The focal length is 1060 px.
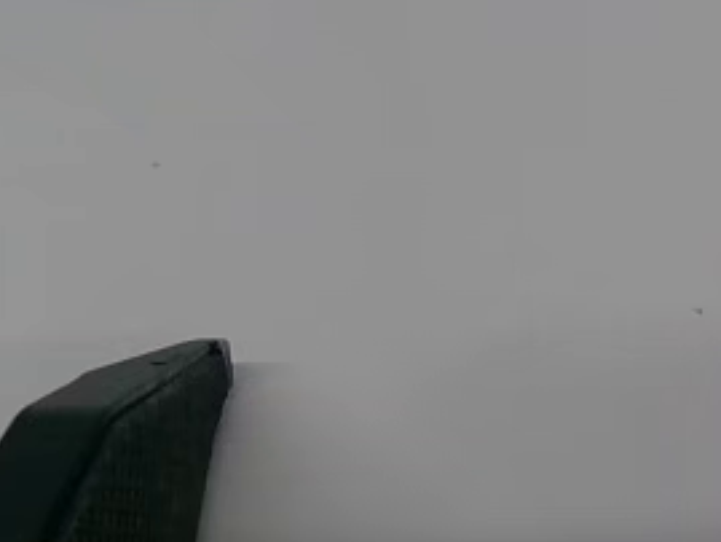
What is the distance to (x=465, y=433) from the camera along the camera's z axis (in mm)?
105

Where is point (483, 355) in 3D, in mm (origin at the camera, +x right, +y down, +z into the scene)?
(13, 9, 109)

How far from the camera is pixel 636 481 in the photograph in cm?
10.2

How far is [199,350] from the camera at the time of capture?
0.090 metres

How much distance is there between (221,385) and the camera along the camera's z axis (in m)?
0.103

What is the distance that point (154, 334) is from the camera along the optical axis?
0.361 ft

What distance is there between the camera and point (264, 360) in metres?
0.109

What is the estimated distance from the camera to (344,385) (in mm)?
107

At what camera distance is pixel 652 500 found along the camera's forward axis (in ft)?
0.331

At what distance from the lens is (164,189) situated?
120 mm
